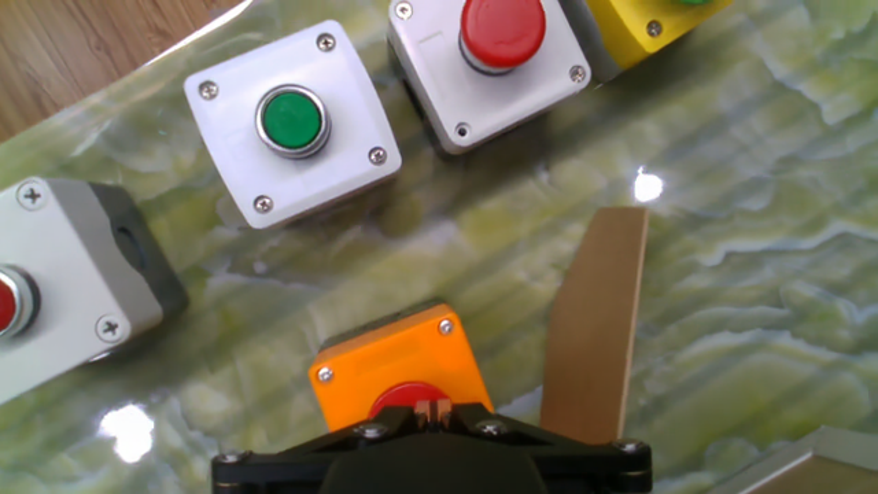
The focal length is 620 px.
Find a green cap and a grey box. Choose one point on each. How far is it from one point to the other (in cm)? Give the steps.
Green cap: pixel (292, 122), depth ≈ 24.9 cm
Grey box: pixel (62, 280), depth ≈ 24.5 cm
Gap in the image plane ≈ 11.0 cm
Depth gap = 24.9 - 24.5 = 0.4 cm
Distance = sqrt(gap in the image plane^2 + depth gap^2) = sqrt(11.0^2 + 0.4^2) = 11.0 cm
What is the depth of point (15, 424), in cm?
32.4
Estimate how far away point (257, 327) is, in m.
0.34
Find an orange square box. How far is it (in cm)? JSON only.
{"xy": [395, 364], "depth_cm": 27.9}
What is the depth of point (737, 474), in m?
0.36
